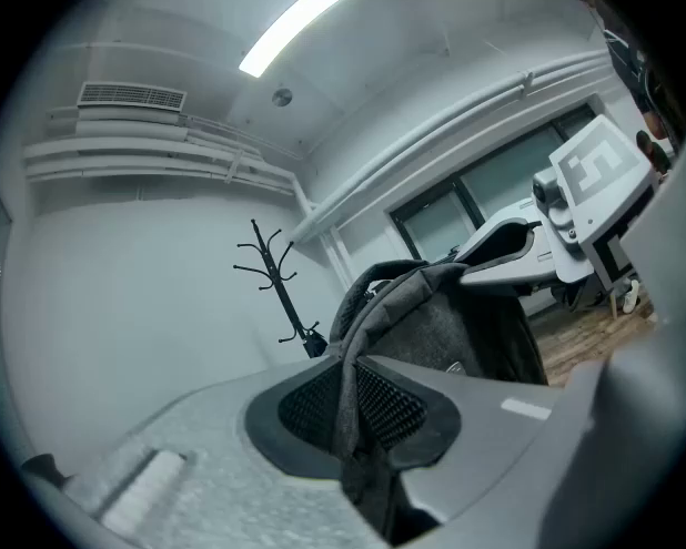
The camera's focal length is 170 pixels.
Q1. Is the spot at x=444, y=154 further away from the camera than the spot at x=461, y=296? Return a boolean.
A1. True

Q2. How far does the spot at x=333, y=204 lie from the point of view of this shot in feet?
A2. 5.6

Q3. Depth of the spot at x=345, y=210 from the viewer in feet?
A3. 6.2

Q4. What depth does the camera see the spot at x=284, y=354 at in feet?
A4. 5.0

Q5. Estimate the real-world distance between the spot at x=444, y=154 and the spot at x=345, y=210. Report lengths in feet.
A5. 4.3

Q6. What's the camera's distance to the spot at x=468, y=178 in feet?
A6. 5.3

